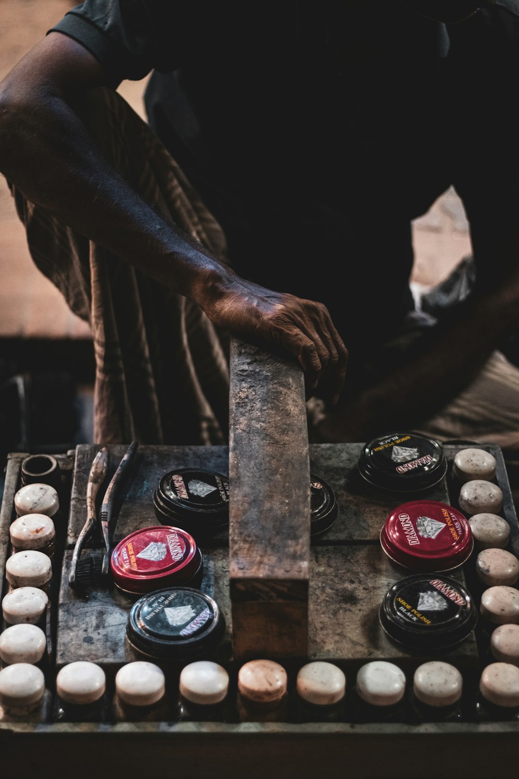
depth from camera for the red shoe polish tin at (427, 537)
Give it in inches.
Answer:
42.4 in.
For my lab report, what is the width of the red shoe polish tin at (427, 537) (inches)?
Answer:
3.1 in.
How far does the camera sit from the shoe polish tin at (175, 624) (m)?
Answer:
1.003 m.
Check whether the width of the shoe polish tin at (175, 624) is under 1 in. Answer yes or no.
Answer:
No.
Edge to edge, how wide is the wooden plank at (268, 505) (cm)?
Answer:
6.0 cm.
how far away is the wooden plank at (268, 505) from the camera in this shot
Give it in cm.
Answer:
98.9 cm.
